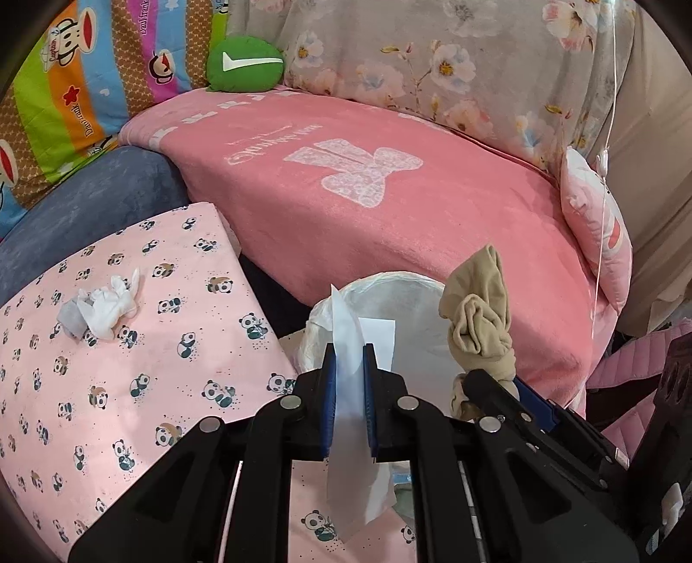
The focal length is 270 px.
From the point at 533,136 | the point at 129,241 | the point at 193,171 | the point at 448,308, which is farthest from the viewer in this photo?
the point at 533,136

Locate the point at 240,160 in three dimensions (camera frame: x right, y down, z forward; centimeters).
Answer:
(-21.6, -23.8, 44.4)

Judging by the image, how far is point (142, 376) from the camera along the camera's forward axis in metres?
0.216

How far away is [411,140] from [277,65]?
767 mm

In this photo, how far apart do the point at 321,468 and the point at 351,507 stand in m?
0.112

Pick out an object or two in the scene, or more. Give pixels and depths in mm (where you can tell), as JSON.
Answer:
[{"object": "pink sofa blanket", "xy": [389, 181], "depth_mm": 462}, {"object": "bin", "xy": [389, 282], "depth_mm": 354}, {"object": "white paper", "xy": [346, 389], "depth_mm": 119}, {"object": "striped monkey cushion", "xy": [85, 79]}]

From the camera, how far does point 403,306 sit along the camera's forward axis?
1.284ft

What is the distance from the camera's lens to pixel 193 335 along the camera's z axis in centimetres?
26.3

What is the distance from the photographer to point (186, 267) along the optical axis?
12.64 inches

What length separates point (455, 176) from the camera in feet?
1.751

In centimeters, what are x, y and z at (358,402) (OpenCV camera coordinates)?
(0.3, 5.7, 11.9)

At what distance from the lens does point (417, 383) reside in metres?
0.456

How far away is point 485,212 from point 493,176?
0.699 ft

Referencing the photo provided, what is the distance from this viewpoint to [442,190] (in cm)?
47.9

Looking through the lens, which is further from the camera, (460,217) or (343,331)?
(460,217)

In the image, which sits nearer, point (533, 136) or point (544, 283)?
point (544, 283)

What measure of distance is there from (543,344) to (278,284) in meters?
0.543

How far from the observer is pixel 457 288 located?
0.463 ft
